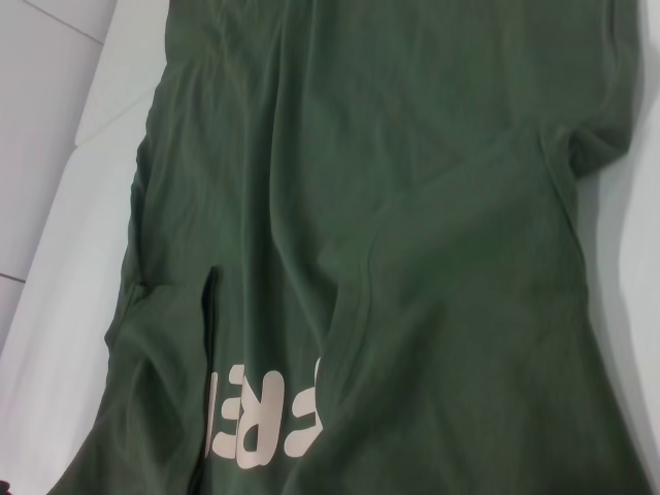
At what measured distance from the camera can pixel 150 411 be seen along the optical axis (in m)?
0.411

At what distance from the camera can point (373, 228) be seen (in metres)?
0.327

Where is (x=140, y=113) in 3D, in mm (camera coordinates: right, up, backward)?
(-224, 157, -724)

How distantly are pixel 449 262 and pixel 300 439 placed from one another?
0.116 metres

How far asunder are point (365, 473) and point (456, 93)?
0.614 ft

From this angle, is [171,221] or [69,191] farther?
[69,191]

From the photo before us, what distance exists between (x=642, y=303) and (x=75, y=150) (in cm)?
85.4

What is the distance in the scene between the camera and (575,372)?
0.221 metres

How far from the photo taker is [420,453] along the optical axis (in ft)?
0.826

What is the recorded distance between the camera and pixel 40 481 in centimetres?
57.1

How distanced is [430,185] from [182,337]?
0.729 feet

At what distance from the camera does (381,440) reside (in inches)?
10.38

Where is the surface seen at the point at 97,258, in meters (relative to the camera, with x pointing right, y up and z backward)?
(-0.253, -0.009, -0.669)

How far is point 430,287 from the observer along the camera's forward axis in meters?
0.280

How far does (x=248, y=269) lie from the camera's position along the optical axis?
39.0 centimetres

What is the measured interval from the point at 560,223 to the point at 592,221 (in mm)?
11

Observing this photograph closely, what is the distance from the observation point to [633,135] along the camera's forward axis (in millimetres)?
239

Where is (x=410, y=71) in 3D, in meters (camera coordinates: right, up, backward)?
(0.042, 0.100, -0.351)

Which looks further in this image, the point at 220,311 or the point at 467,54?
the point at 220,311

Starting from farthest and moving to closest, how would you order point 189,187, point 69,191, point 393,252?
point 69,191 > point 189,187 > point 393,252

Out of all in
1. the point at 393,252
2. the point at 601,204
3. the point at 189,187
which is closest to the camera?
the point at 601,204

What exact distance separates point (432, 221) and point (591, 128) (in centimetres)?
8.0

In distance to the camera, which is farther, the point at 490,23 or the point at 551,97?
the point at 490,23
